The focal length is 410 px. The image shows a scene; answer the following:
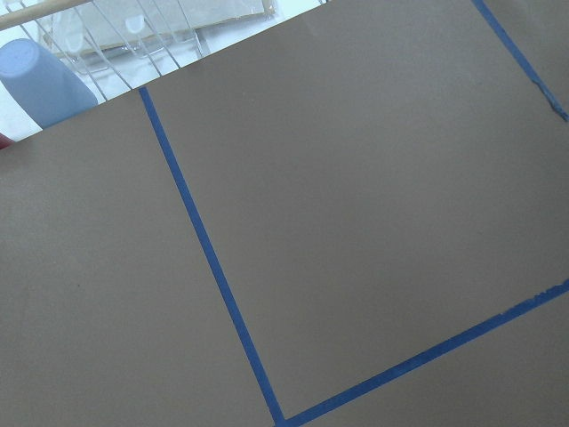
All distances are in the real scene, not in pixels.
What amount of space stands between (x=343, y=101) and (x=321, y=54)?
0.067 metres

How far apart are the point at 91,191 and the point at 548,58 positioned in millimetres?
536

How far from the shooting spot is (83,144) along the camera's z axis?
479 mm

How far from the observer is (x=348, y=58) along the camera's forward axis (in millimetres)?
481

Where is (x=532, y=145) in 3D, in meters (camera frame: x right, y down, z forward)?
(0.264, -0.075, 0.439)

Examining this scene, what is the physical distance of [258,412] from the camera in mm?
393

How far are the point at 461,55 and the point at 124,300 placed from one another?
45.9 cm

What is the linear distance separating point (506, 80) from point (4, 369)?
0.617 metres

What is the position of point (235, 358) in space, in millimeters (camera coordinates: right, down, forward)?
(-49, 140, 407)

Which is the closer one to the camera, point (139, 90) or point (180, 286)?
point (180, 286)

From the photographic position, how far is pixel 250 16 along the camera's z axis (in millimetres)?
614

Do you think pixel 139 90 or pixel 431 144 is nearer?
pixel 431 144

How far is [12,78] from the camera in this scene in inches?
17.21

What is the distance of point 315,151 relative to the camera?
456mm

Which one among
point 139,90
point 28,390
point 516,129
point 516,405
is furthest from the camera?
point 139,90

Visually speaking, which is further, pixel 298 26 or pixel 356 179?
pixel 298 26

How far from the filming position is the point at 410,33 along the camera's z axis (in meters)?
0.484

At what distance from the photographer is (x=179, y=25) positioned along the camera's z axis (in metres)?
0.611

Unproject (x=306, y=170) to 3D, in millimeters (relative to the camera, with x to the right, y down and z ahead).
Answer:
(23, -50, 451)

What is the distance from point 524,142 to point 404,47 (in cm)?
17.1

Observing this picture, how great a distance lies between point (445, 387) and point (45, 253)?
43.2 centimetres

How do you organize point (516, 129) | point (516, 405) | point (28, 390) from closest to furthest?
point (516, 405) → point (28, 390) → point (516, 129)

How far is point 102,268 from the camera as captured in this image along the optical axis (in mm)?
440
